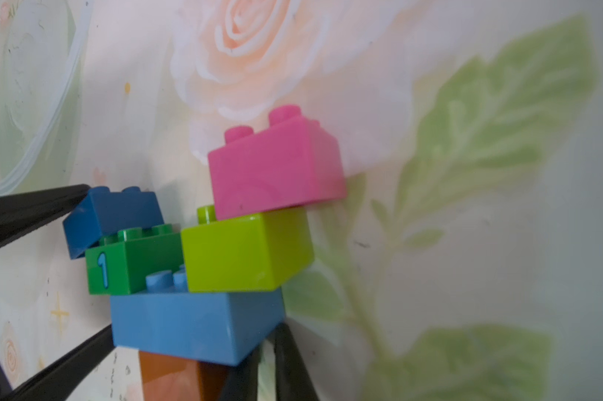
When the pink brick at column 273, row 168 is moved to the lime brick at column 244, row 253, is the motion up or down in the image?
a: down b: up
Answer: a
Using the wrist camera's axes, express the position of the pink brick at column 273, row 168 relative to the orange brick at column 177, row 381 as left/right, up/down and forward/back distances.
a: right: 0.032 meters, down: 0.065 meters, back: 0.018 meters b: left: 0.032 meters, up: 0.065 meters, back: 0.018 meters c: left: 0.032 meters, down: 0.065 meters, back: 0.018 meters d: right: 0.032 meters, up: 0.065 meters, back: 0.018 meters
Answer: d
